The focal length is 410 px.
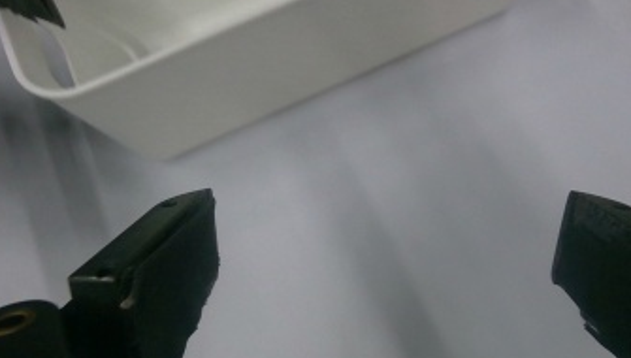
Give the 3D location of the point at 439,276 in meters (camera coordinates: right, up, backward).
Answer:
(0.070, -0.055, -0.225)

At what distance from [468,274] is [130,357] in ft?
0.650

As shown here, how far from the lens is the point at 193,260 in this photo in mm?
81

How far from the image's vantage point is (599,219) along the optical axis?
0.074 m

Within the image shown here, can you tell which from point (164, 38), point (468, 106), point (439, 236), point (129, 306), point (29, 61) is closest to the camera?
point (129, 306)

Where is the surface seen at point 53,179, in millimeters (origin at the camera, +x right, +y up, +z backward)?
(-160, -1, -261)

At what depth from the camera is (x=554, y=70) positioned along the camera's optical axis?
0.259 m

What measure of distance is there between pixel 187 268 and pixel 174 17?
0.783 feet

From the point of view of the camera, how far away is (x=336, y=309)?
22.4cm

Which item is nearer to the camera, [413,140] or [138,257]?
[138,257]

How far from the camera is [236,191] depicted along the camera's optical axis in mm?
249

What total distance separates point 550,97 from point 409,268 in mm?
145

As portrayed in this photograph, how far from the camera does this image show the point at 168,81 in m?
0.183

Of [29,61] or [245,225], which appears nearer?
[29,61]

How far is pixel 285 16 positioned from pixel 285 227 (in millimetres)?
116

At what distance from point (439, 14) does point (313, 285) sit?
17.2cm

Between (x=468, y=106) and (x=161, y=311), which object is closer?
(x=161, y=311)

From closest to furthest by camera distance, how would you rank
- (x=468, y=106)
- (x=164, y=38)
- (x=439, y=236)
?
(x=439, y=236)
(x=468, y=106)
(x=164, y=38)

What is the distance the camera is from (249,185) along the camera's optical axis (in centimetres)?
25.0

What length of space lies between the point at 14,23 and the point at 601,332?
0.229 meters

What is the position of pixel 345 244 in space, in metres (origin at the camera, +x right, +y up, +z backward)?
(0.018, -0.038, -0.235)

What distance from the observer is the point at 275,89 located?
0.230 metres

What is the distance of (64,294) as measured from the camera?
0.238 metres
